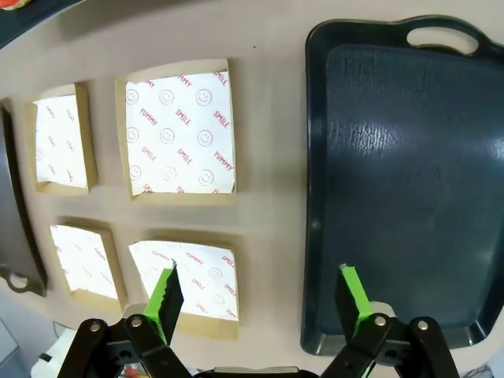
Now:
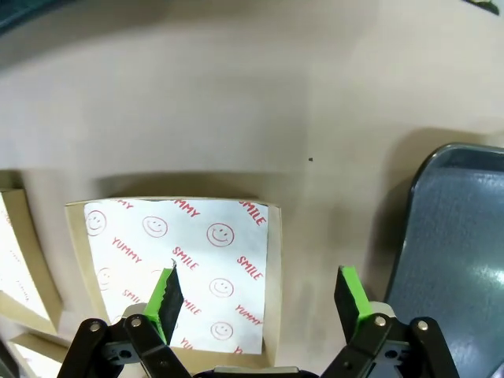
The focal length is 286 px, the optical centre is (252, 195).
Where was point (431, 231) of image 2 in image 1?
[346, 90]
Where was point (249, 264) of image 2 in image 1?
[221, 118]
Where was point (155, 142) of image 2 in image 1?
[170, 48]
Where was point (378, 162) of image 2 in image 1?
[295, 45]
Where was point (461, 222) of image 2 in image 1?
[372, 85]
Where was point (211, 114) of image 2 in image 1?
[199, 30]
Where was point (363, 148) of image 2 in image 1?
[284, 38]
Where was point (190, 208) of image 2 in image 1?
[187, 82]
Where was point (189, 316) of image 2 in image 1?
[184, 167]
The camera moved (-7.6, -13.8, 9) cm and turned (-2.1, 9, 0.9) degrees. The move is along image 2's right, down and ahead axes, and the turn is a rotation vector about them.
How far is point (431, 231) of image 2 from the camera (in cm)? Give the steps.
Match in image 1: (346, 90)
Lens distortion: too large to triangulate
Depth ≈ 17.2 cm
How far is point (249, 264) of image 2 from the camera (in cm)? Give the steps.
Match in image 1: (221, 118)
Lens distortion: small
Without the rotation = (221, 118) rotated by (2.1, -9, -0.9) degrees = (172, 105)
Shift in y = 105 - 264 = -159 px
Pixels from centre = 105 - 195 = -90 px
Depth = (focal length * move down - pixels from centre * move ahead) / shift = (286 * (-13.8) - (-90) * 9) / (-159) = (-3946.8 - (-810)) / (-159) = -3136.8 / (-159) = 19.7 cm
